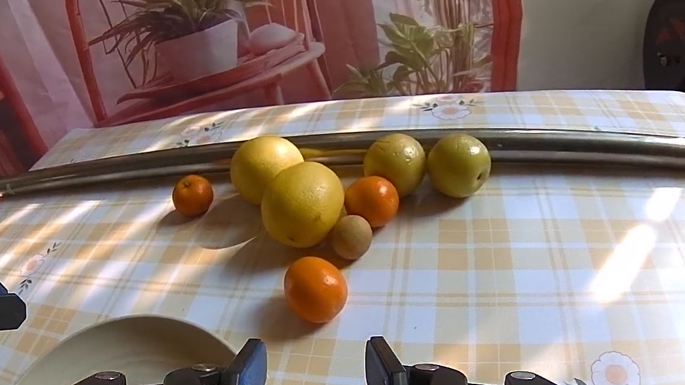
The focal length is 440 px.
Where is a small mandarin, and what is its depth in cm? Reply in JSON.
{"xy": [193, 196], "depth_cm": 34.9}
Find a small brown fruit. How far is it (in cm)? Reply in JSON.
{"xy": [352, 237], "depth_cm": 27.9}
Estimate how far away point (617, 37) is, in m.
1.020
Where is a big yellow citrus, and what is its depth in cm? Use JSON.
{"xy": [302, 204], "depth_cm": 27.6}
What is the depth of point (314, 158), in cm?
36.1
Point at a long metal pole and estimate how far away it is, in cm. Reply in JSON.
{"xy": [571, 143], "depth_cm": 29.8}
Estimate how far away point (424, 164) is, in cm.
30.4
